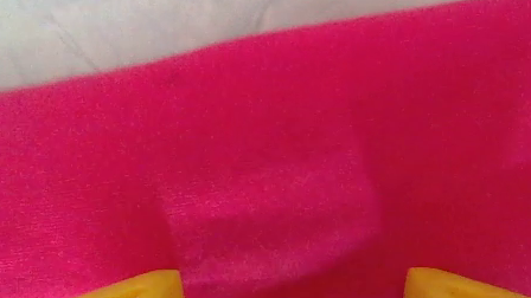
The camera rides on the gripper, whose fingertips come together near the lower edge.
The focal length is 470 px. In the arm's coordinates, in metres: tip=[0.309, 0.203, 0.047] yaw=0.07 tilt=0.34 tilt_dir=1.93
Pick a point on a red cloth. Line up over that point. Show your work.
Red cloth: at (481, 140)
Where the gripper would land: (298, 263)
Offset right in the image ≈ 0.040 m
Offset up in the image ≈ 0.028 m
Image right, in the arm's axes = (cos(yaw), sin(yaw)) = (cos(0.07), sin(0.07)) = (0.998, 0.070)
Image up, in the arm's axes = (-sin(yaw), cos(yaw)) = (-0.070, 0.998)
Move = offset right × image right + offset up × image up = 0.040 × (0.998, 0.070) + 0.028 × (-0.070, 0.998) = (0.038, 0.031) m
Goal = tip + move = (0.309, 0.203) + (0.038, 0.031) = (0.347, 0.234) m
Length of the move = √(0.038² + 0.031²) = 0.049 m
Already lined up (within 0.02 m)? 0.049 ≥ 0.02, so no
